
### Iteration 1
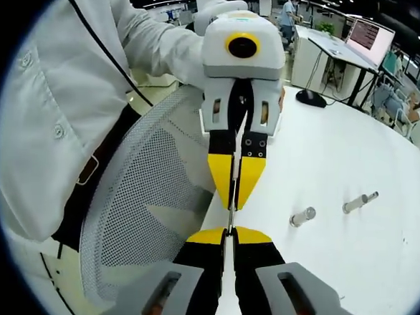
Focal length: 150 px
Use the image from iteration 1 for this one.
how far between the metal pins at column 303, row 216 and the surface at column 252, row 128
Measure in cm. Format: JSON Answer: {"estimate_cm": 16.2}
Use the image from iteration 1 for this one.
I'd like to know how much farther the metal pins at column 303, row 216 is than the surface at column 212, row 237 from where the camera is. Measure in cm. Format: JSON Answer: {"estimate_cm": 9.2}

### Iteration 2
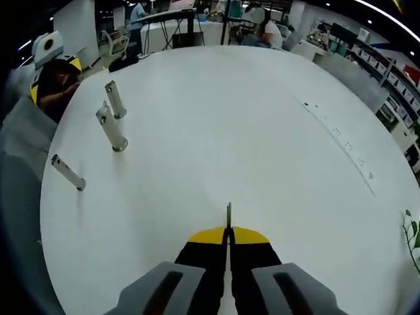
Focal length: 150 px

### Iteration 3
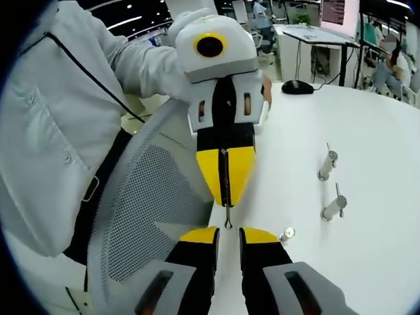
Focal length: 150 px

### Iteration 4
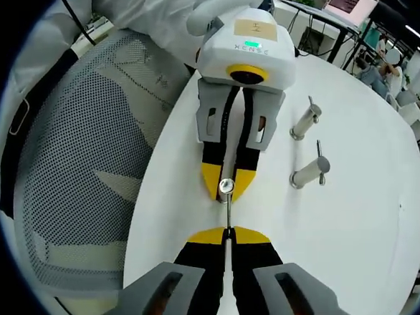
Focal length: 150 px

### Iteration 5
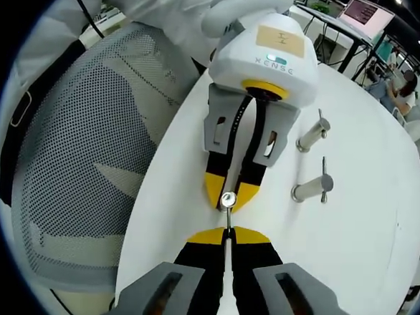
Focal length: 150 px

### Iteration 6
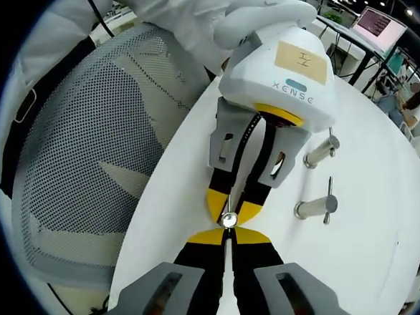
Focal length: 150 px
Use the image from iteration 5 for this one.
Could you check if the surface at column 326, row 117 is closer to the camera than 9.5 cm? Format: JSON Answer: {"estimate": false}
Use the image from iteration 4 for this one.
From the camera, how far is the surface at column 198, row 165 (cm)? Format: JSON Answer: {"estimate_cm": 19.9}
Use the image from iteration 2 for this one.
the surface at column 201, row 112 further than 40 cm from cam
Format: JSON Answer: {"estimate": false}
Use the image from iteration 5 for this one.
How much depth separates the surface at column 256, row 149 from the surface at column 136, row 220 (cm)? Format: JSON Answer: {"estimate_cm": 3.4}
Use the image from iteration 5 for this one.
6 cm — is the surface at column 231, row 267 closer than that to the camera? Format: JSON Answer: {"estimate": false}
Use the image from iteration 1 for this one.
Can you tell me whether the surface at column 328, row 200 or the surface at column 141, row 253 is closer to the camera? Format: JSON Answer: {"estimate": "surface at column 141, row 253"}
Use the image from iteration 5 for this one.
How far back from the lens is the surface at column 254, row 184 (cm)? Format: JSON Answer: {"estimate_cm": 14.5}
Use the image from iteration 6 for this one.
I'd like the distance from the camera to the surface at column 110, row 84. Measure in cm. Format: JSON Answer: {"estimate_cm": 15.8}
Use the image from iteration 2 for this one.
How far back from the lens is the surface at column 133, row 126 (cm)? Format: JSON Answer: {"estimate_cm": 21.5}
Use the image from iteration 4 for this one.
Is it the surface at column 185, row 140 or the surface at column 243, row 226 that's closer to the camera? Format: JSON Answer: {"estimate": "surface at column 243, row 226"}
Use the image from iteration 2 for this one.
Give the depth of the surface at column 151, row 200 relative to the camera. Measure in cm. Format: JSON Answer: {"estimate_cm": 15.2}
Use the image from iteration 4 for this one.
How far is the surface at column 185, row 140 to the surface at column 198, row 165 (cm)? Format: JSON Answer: {"estimate_cm": 4.3}
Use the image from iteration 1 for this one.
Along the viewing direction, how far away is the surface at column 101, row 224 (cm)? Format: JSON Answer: {"estimate_cm": 15.2}
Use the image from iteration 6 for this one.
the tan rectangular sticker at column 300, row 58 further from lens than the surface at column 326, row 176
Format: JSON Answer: {"estimate": false}
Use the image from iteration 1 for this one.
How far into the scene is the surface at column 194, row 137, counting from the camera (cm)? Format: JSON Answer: {"estimate_cm": 29.6}
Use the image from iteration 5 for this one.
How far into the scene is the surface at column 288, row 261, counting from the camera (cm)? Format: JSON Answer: {"estimate_cm": 14.1}
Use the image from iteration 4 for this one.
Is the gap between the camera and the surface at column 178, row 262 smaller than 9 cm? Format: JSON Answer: {"estimate": true}
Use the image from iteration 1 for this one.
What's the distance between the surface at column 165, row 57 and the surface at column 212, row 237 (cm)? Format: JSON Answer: {"estimate_cm": 27.1}
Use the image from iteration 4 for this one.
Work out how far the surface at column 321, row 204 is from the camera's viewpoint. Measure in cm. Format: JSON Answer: {"estimate_cm": 16.5}
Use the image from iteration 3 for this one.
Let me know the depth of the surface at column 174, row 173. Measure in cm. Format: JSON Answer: {"estimate_cm": 28.6}
